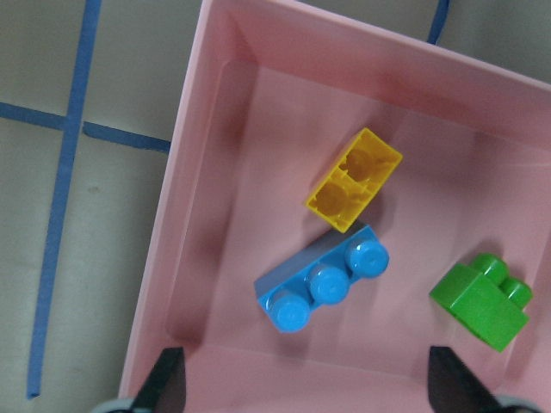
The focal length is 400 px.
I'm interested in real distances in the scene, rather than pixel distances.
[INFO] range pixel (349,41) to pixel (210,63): 0.083 metres
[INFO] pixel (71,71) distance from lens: 0.284 metres
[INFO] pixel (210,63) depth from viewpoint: 0.240 metres
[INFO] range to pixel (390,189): 0.326 metres
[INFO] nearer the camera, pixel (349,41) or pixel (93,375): Pixel (349,41)
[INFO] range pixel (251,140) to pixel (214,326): 0.154 metres
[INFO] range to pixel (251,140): 0.305 metres
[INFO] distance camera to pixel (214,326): 0.329 metres
